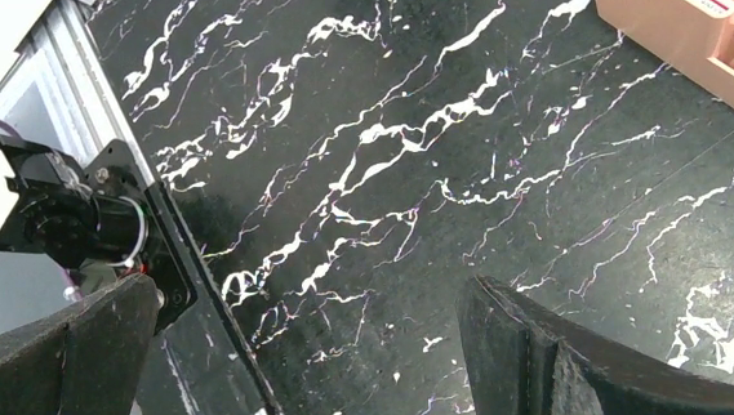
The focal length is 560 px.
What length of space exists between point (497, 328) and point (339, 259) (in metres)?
0.31

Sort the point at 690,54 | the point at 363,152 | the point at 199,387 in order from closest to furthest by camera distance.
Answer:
the point at 690,54 < the point at 363,152 < the point at 199,387

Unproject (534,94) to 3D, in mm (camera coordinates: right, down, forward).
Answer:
(111, -75, 381)

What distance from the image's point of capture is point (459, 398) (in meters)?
0.37

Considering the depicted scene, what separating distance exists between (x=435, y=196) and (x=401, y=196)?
0.03 meters

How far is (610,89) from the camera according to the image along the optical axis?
36.1 cm

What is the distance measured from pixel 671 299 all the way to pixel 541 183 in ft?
0.33

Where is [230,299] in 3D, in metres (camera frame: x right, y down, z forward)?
(-0.115, 0.078, 0.464)

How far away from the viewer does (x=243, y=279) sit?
461 millimetres

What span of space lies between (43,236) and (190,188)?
0.13 m

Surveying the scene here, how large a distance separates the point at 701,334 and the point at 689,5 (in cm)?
17.6

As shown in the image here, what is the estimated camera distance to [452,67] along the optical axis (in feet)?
1.34

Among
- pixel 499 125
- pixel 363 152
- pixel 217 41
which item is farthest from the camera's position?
pixel 217 41

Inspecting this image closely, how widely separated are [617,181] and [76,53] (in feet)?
1.87

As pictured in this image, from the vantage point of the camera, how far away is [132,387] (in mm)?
128

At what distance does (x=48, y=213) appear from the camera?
1.316ft

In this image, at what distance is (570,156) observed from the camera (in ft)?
1.20

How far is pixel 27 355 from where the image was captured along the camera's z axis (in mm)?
85

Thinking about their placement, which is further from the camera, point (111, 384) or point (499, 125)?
point (499, 125)

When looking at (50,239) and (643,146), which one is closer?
(643,146)

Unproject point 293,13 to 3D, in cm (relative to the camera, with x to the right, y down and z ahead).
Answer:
(-6.4, -16.7, 48.3)

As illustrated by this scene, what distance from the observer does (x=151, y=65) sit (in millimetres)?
553

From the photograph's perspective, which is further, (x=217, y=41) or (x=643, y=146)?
(x=217, y=41)
